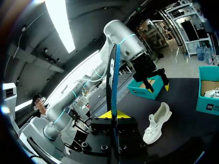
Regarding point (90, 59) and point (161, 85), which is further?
point (90, 59)

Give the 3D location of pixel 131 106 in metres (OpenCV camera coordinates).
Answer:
(0.183, 0.242, 0.750)

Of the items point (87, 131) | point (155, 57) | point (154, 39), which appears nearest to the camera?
point (87, 131)

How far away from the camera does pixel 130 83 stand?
2.926 feet

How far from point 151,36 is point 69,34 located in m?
5.520

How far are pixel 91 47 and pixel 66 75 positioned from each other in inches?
103.44

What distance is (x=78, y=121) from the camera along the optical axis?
128.61 inches

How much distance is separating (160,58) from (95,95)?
3.451m

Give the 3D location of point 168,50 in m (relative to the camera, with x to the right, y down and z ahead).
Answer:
(3.094, -1.937, 2.993)

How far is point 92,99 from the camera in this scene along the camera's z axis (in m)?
2.075

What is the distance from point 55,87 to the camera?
12.298 feet

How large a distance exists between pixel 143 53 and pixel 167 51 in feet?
14.061

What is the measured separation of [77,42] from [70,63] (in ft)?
5.310

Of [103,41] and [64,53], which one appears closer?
[64,53]

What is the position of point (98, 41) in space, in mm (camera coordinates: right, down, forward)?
(-1226, -3264, 4683)

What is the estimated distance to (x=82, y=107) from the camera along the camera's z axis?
259.2 centimetres

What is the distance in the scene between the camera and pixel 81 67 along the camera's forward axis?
449.2 cm

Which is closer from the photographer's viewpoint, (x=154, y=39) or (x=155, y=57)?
(x=155, y=57)

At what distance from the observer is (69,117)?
352 millimetres

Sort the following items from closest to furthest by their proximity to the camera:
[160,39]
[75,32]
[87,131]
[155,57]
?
[87,131] → [75,32] → [155,57] → [160,39]

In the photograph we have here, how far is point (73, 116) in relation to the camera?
74.21 inches

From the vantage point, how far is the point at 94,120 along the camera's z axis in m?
0.079

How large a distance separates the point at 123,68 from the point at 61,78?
162.68 inches
